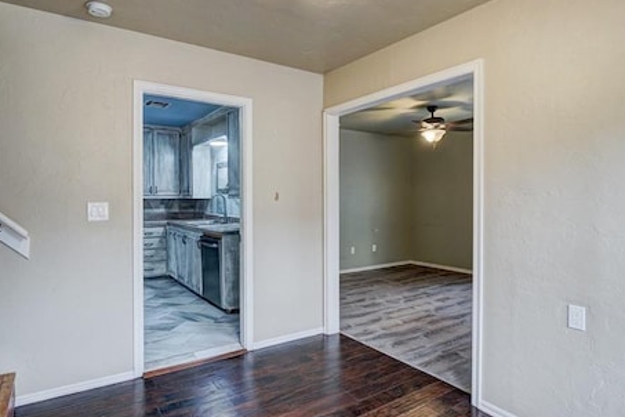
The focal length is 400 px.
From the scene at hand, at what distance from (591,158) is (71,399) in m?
3.28

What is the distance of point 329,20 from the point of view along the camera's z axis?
257 cm

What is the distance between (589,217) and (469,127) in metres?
4.38

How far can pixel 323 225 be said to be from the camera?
3.74 metres

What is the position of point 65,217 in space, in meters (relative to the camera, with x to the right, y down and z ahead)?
(-1.60, 0.06, 2.53)

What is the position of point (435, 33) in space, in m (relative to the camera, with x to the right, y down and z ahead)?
(0.82, -1.17, 2.67)

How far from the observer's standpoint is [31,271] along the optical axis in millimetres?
2424

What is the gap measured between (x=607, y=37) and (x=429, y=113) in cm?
370

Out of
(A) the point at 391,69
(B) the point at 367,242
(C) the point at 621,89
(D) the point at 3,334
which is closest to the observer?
(C) the point at 621,89

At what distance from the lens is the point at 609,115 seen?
1.91m

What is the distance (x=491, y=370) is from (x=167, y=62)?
3.00 meters

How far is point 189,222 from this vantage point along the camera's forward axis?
19.6ft

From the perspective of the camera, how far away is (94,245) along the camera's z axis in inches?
104

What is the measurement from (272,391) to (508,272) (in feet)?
5.47

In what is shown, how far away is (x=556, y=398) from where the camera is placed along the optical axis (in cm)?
214

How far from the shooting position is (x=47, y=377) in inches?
97.9

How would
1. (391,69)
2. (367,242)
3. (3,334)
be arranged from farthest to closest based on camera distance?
(367,242)
(391,69)
(3,334)

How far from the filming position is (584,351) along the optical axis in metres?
2.03

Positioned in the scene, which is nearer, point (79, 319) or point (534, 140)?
point (534, 140)

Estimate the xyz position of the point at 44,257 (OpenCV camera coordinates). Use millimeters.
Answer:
(-1697, 309, 2466)

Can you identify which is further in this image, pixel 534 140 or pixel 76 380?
pixel 76 380

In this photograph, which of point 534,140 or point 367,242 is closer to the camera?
point 534,140

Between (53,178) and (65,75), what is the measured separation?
675mm
